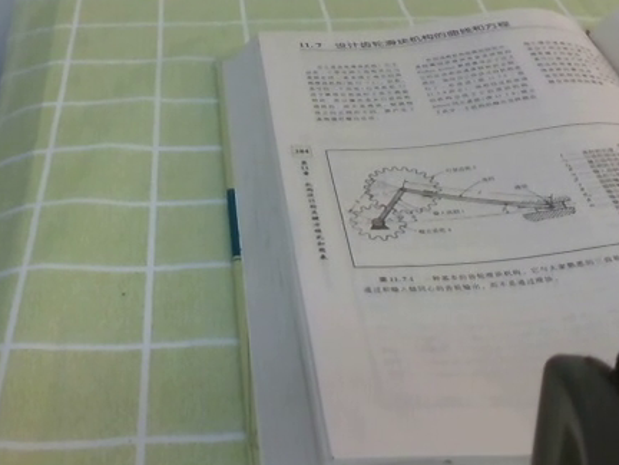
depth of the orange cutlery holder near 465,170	not found
page pixel	460,203
camera-nearest of pixel 254,141 and pixel 111,269	pixel 111,269
pixel 572,205 depth from viewpoint	36 cm
